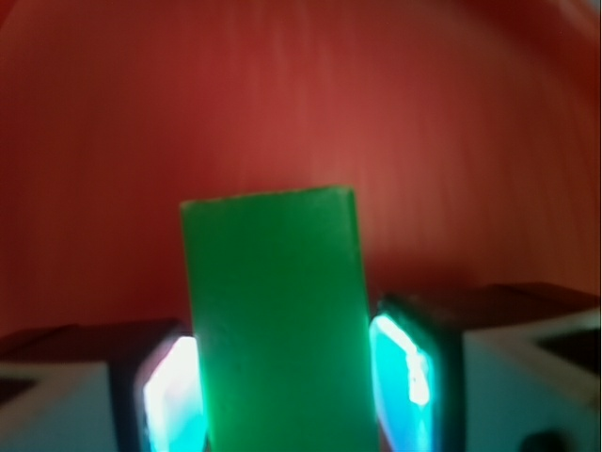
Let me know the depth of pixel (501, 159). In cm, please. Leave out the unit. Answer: 9.4
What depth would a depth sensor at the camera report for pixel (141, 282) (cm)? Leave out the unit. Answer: 9.6
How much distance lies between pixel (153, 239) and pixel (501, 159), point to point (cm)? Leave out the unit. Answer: 11.2
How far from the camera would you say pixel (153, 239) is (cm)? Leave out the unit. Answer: 9.5
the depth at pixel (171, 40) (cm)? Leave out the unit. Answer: 9.5
